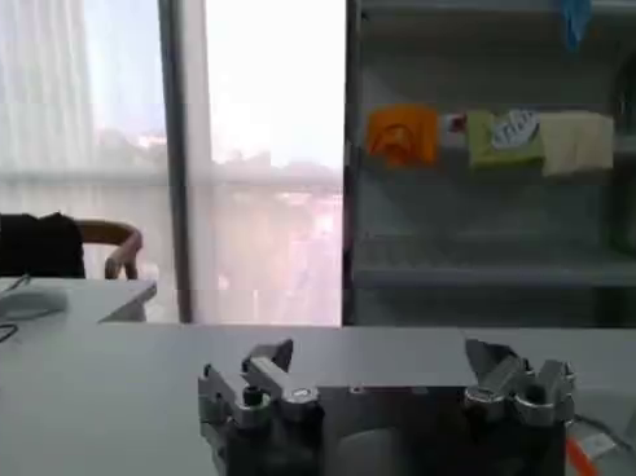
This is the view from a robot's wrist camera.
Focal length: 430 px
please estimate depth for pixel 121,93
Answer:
176.9 cm
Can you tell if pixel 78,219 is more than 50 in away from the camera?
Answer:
yes
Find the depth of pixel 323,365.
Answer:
51.0 cm
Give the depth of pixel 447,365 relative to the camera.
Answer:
49.9 cm
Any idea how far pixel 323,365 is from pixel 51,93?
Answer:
182.3 cm
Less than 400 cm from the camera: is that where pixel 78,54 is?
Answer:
yes
